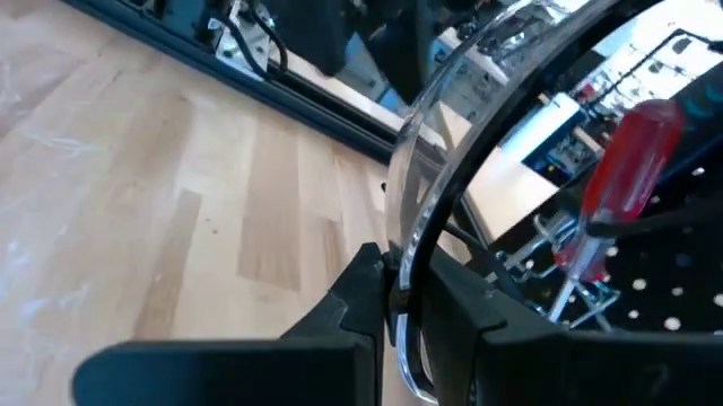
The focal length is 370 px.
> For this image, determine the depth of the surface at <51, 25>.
11.0 in
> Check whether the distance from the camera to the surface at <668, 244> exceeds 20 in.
Nope
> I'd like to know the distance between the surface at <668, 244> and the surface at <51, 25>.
17.8 in
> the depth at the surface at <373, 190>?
15.9 in
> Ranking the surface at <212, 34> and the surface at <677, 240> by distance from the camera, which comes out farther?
The surface at <212, 34>
